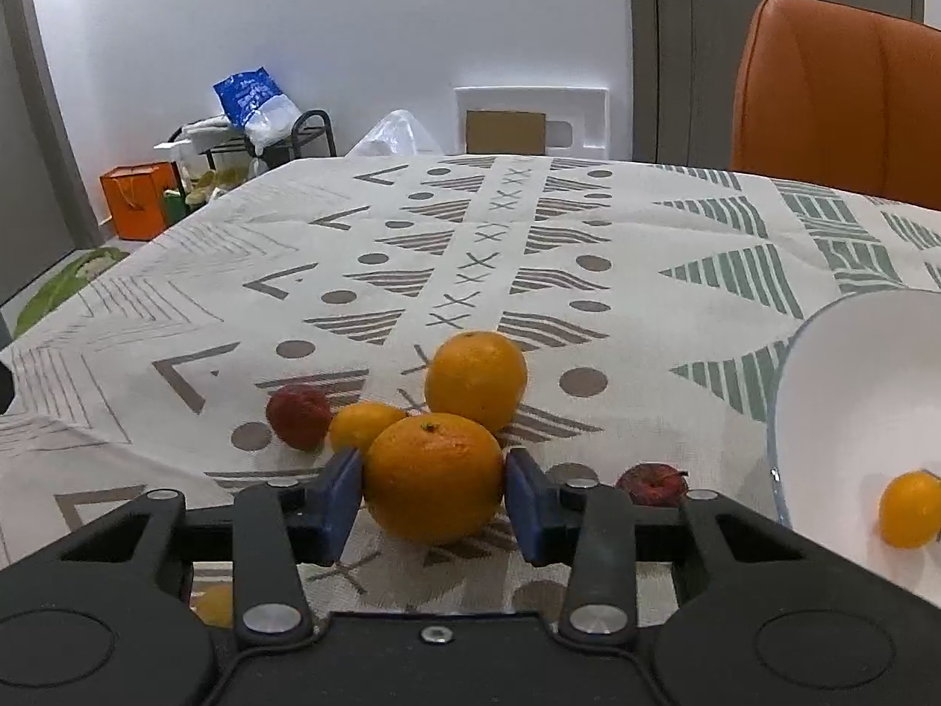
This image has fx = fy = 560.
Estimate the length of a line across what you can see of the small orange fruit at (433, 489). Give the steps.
Real size: about 3.4 cm
Edges: (433, 413), (433, 544)
Size in the image = 544 - 413 = 131 px
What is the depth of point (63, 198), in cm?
224.7
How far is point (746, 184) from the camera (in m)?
0.363
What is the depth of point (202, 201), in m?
1.964
